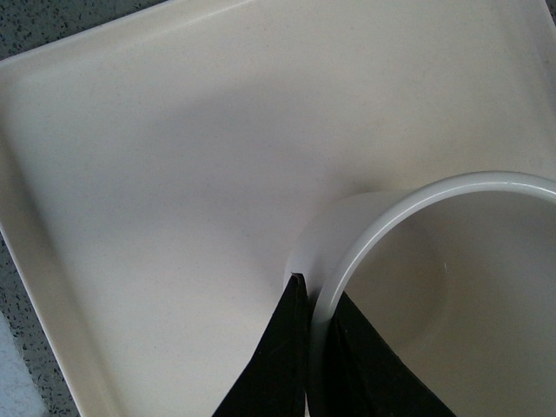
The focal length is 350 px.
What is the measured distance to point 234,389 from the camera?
0.201 ft

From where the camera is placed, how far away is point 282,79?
18.0cm

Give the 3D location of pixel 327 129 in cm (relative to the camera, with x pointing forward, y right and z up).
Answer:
(18.0, 2.6, 4.4)

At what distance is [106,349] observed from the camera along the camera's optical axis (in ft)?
0.549

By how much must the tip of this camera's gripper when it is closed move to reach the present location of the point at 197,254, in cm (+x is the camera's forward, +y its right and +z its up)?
(7.1, -4.9, 0.1)

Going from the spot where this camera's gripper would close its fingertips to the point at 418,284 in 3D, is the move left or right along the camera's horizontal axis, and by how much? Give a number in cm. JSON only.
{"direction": "right", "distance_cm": 6.2}

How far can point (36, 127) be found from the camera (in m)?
0.169

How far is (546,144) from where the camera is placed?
0.621 ft

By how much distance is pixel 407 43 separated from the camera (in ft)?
0.608

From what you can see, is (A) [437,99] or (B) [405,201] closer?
(B) [405,201]

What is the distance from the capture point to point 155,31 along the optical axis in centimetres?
17.6

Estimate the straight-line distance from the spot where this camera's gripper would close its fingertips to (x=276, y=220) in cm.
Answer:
7.7

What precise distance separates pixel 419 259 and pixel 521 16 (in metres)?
0.148

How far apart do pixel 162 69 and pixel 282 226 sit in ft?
0.328

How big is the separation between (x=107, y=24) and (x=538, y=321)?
8.88 inches

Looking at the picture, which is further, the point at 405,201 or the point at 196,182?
the point at 196,182

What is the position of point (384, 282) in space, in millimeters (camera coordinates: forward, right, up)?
(176, 55, -35)

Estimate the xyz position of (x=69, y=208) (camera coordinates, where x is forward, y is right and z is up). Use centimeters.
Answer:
(16.9, -10.2, 0.3)

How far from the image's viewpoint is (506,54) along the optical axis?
7.48 inches

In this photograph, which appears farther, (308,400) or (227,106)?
(227,106)

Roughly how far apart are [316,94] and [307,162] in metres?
0.037

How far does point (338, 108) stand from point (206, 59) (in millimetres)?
72

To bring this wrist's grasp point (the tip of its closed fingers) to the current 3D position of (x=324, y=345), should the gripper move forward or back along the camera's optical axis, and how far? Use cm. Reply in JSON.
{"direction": "back", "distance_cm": 2.4}

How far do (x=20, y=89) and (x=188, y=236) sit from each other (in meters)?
0.110

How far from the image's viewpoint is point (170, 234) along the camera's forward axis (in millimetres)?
173
